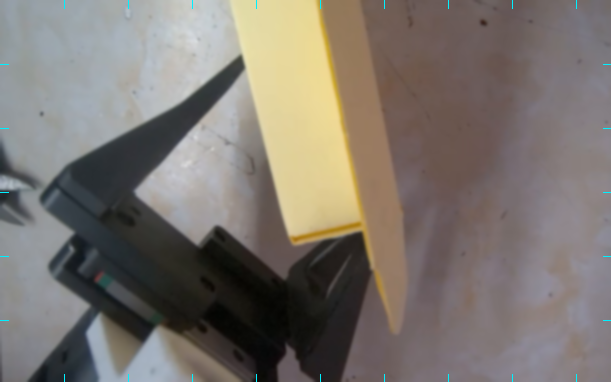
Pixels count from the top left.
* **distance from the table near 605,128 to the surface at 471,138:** 0.07 m
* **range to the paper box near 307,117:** 0.12 m
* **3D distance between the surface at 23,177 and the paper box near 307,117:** 0.26 m
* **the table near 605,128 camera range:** 0.21 m
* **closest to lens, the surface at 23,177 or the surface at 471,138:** the surface at 471,138
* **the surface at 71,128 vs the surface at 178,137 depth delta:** 0.12 m
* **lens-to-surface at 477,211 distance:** 0.23 m
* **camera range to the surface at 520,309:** 0.25 m
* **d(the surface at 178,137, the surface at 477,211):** 0.19 m
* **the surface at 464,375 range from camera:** 0.27 m
